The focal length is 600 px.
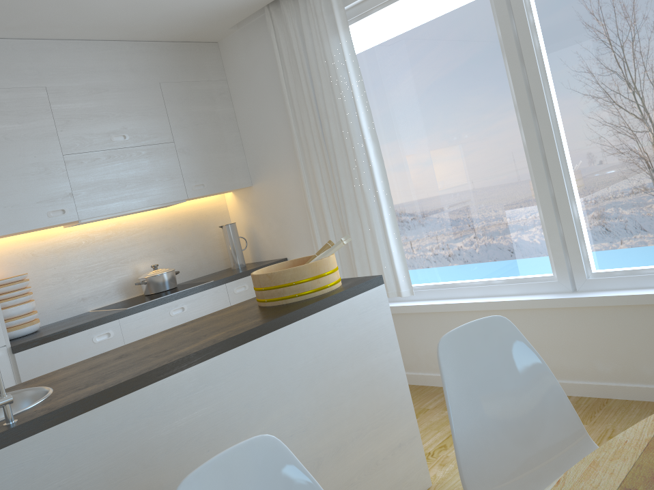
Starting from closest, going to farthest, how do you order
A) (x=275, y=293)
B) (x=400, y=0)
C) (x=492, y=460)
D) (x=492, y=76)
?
(x=492, y=460)
(x=275, y=293)
(x=492, y=76)
(x=400, y=0)

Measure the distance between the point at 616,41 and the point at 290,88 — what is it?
2085mm

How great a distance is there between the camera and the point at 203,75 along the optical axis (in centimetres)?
450

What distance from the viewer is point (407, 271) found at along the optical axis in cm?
379

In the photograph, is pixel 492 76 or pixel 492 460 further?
pixel 492 76

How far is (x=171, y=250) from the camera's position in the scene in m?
4.61

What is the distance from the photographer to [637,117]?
2814mm

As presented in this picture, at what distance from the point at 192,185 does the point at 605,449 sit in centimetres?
358

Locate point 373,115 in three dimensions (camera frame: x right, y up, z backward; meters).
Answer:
(0.30, 0.84, -3.87)

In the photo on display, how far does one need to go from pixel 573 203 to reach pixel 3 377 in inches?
122

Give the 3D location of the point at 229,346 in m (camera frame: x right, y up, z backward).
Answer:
(-0.33, -0.34, -2.05)

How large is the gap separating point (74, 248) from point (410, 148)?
2.35m

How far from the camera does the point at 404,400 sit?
104 inches

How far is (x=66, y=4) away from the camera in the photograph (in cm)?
327

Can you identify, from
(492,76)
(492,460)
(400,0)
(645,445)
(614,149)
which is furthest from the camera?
(400,0)

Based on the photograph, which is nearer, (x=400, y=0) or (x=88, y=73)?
(x=400, y=0)

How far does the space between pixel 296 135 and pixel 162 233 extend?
129 cm

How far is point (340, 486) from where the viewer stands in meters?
2.33

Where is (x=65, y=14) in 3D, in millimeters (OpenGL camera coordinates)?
(-1505, 1324, -3402)

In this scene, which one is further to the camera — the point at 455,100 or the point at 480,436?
the point at 455,100

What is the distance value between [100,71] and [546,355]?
3.27 metres

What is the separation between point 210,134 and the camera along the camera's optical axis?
4498 millimetres

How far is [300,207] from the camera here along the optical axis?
4405 mm
